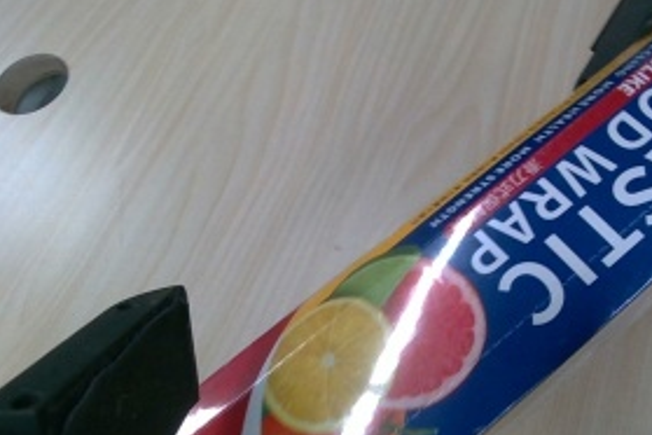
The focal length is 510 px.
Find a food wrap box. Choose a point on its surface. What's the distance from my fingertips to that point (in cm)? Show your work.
Where the fingertips would meet: pixel (424, 305), depth ≈ 11.4 cm
Food wrap box: pixel (358, 396), depth ≈ 10.9 cm
Forward = object depth - fingertip depth = 10.9 - 11.4 = -0.5 cm
Right of the fingertips ≈ -1.4 cm
Down from the fingertips ≈ 1.9 cm
Distance = √(forward² + right² + down²) = √((-0.5)² + (-1.4)² + 1.9²) = 2.4 cm
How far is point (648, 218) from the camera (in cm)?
11.3
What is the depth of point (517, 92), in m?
0.286
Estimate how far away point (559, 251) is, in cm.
11.3
